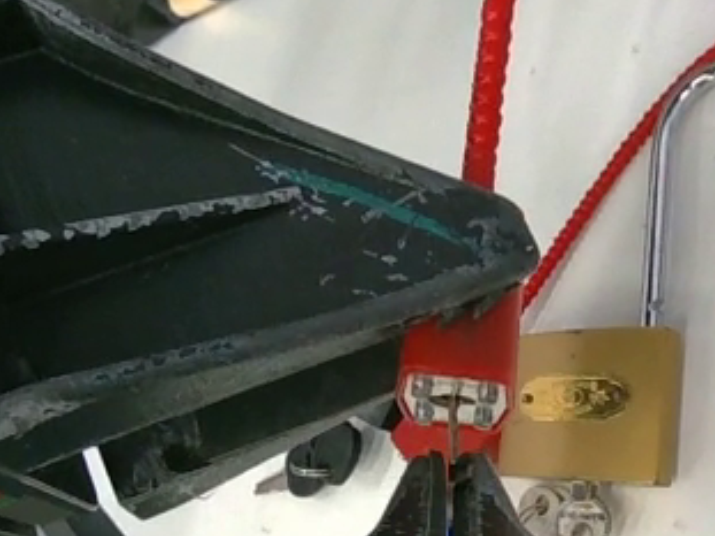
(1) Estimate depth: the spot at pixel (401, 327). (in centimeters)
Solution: Depth: 13.1 cm.
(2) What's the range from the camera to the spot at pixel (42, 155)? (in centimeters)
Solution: Its depth is about 13.5 cm.
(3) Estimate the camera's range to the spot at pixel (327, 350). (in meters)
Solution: 0.128 m, roughly.
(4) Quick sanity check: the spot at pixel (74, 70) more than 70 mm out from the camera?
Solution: yep
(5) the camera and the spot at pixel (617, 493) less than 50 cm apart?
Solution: yep
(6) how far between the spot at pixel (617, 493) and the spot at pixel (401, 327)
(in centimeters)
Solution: Roughly 15.2 cm in a straight line.
